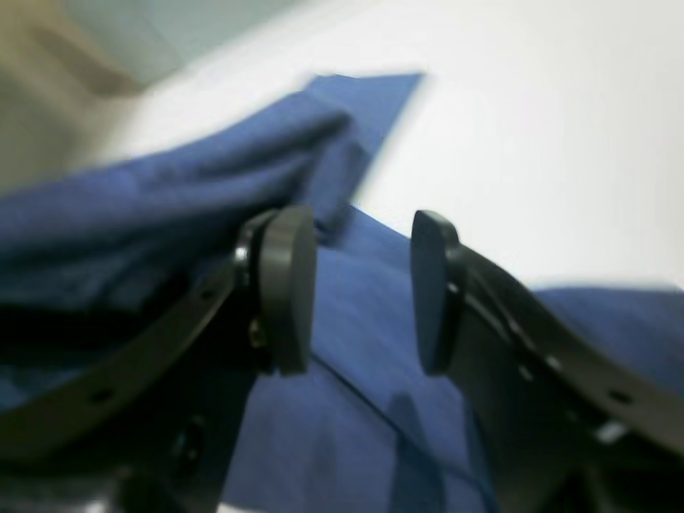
The depth at the spot at (680, 232) is 18.2 cm.
The distance from the camera to the spot at (390, 98) is 33.9 cm.
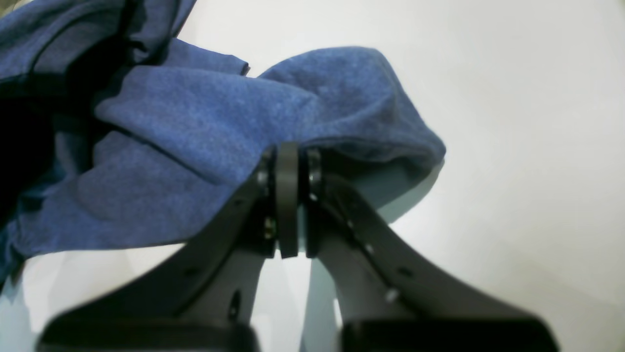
The depth at the spot at (489, 62) is 16.7 cm.
The distance from the camera to the spot at (48, 282) is 20.7 cm.
